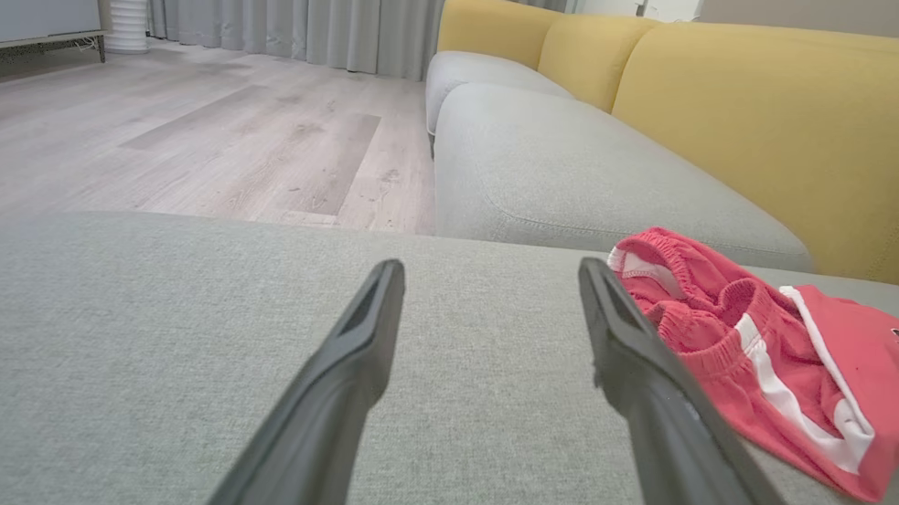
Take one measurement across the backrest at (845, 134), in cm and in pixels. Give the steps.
Physical size ≈ 41.1 cm
Opposite edges: (816, 264), (868, 36)
Apparent size = √((868 − 816)² + (264 − 36)²) = 234 px
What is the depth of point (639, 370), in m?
0.076
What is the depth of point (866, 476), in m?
0.207
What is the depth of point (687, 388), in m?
0.070
